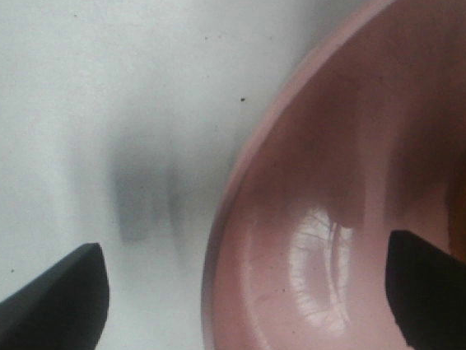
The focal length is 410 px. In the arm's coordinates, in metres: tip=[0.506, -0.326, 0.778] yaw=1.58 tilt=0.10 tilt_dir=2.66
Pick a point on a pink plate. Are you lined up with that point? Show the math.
Pink plate: pixel (305, 249)
Going straight down, the gripper lands at: (236, 243)
Offset right in the image ≈ 0.024 m
Offset up in the image ≈ -0.003 m
Image right, in the arm's axes = (cos(yaw), sin(yaw)) = (cos(1.58), sin(1.58)) = (-0.009, 1.000)
Image up, in the arm's axes = (-sin(yaw), cos(yaw)) = (-1.000, -0.009)
Move = offset right × image right + offset up × image up = 0.024 × (-0.009, 1.000) + (-0.003) × (-1.000, -0.009) = (0.003, 0.024) m
Target = tip + move = (0.506, -0.326) + (0.003, 0.024) = (0.509, -0.302) m
Length of the move = √(0.003² + 0.024²) = 0.024 m
Lined up (within 0.02 m)? 0.024 ≥ 0.02, so no
